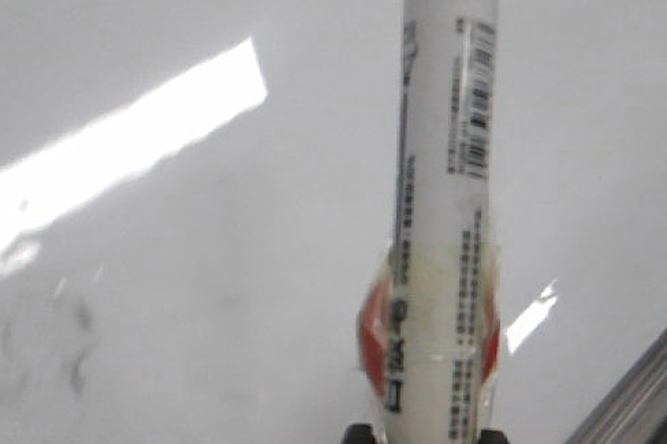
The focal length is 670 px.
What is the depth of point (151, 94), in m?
0.182
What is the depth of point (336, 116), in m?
0.204
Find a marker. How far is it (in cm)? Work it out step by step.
Location: (436, 328)
Endpoints: (389, 310), (484, 316)
Span in pixels = sqrt((484 - 389)**2 + (316 - 310)**2) = 95 px
True span ~ 1.5 cm
Depth = focal length * true span / span in pixels = 670 * 1.5 / 95 = 10.6 cm
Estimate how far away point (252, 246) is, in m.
0.181
